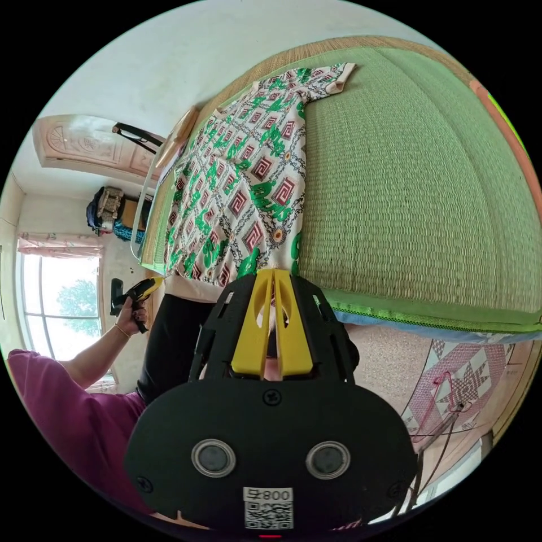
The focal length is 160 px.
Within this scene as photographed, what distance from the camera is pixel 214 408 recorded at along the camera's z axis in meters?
0.040

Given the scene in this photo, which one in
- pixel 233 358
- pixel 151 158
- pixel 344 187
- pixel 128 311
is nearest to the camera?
pixel 233 358

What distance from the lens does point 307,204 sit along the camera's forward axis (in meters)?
0.203

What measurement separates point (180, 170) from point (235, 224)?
0.573 metres

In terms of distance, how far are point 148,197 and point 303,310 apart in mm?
2797

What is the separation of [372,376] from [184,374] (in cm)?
79.5

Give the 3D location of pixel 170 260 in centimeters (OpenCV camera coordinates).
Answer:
(-31.8, -4.8, 45.5)

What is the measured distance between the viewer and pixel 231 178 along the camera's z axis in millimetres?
318

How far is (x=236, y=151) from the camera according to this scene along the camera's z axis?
1.068 feet

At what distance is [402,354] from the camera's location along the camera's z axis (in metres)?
0.508

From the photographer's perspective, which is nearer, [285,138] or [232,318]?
[232,318]

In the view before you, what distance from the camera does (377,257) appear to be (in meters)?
0.148

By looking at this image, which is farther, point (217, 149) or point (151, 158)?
point (151, 158)

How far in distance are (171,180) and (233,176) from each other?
63.9 centimetres

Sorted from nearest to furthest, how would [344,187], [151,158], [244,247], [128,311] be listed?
[344,187] → [244,247] → [128,311] → [151,158]

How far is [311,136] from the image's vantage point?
20.2 cm

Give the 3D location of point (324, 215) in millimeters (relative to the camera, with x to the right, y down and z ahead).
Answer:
(71, -77, 189)

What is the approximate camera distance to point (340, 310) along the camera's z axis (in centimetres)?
17.3

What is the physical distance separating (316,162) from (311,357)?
0.249m

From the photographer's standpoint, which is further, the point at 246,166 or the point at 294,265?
the point at 246,166

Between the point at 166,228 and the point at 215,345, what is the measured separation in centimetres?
62.6

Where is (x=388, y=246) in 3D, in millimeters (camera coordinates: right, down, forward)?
(128, -31, 141)

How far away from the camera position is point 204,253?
12.67 inches
